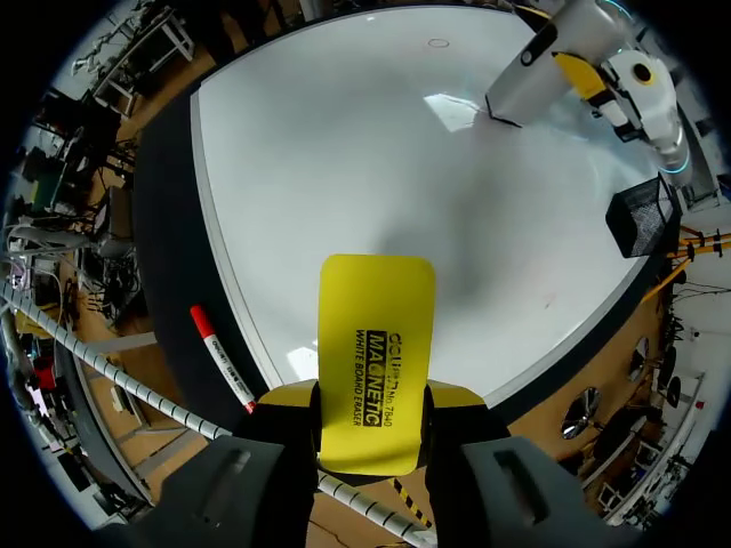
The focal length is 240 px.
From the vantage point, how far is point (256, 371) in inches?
8.23

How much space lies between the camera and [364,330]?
0.091 meters

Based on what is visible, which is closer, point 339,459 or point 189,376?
point 339,459

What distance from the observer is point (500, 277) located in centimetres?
19.8

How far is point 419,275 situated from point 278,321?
0.155m

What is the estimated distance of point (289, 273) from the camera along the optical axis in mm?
205

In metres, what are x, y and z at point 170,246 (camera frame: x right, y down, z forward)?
(-0.247, -0.041, 0.218)

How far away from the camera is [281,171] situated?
0.209 m

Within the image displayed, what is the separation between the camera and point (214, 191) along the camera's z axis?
21.2cm

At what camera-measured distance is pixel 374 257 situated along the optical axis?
0.313ft

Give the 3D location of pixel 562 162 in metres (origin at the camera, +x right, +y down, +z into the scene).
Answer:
(0.232, -0.142, 0.197)

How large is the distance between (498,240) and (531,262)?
1.70 inches

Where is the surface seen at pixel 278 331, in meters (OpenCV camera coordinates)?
(-0.085, 0.047, 0.204)

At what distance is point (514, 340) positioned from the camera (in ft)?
0.643

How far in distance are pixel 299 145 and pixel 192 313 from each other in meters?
0.210

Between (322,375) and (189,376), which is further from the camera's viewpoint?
(189,376)

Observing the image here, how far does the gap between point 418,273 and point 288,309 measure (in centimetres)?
14.5

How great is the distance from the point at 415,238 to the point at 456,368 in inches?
4.80

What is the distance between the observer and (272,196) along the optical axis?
208 mm

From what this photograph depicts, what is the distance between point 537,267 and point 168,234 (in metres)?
0.421

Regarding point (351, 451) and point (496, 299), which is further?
point (496, 299)
